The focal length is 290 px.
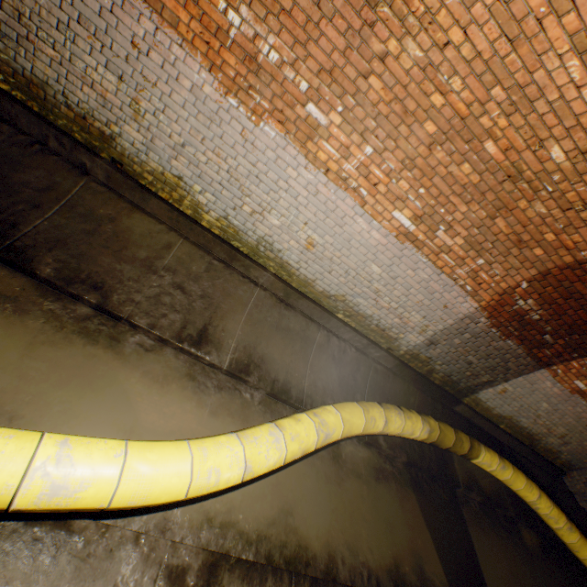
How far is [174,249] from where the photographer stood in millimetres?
3893

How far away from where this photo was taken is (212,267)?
13.5 ft

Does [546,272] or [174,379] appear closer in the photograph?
[174,379]

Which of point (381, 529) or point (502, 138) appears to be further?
point (381, 529)

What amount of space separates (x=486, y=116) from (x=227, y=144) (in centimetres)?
263

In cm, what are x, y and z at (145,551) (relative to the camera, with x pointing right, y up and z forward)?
(-111, -193, 220)

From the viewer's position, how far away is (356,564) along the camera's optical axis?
3.33 meters

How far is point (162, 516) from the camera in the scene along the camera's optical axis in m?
2.49

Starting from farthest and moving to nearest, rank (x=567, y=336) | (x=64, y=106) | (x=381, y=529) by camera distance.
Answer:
1. (x=567, y=336)
2. (x=381, y=529)
3. (x=64, y=106)

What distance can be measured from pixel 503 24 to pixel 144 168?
3.71 metres

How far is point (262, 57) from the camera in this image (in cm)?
280

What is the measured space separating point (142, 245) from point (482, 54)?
3.92 metres

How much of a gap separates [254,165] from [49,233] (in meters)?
2.35

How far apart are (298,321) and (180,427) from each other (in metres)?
2.26

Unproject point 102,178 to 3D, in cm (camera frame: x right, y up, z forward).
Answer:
(-237, 142, 363)

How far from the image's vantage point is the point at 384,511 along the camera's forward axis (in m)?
4.04

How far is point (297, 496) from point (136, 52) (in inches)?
196

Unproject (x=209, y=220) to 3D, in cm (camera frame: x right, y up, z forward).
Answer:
(-114, 99, 399)

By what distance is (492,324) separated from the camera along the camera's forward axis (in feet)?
15.4

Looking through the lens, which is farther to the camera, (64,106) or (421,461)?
(421,461)

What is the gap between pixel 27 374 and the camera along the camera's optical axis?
8.11 feet

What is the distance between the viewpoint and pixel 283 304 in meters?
4.56

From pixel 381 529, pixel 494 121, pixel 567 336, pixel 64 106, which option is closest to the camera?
pixel 494 121
